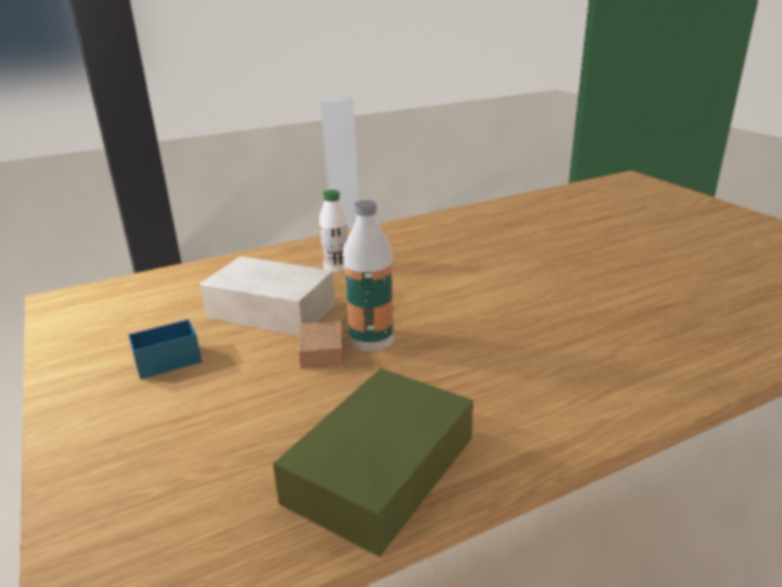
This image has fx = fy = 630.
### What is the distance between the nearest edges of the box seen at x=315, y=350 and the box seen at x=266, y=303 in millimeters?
roughly 7 mm

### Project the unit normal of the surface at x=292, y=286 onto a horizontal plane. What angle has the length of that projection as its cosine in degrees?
roughly 90°

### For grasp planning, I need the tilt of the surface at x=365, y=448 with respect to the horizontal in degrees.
roughly 0°

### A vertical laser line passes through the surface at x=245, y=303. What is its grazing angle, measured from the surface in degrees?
roughly 0°

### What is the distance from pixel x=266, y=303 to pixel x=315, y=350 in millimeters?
roughly 138 mm

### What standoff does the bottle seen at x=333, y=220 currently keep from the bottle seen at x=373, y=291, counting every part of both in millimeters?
roughly 218 mm

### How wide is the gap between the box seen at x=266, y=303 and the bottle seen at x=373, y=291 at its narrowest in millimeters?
roughly 69 mm

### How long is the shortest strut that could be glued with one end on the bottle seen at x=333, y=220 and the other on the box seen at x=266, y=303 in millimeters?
roughly 113 mm

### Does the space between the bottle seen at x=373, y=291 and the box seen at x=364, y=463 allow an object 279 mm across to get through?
nope

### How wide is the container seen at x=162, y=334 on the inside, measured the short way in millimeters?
roughly 50 mm

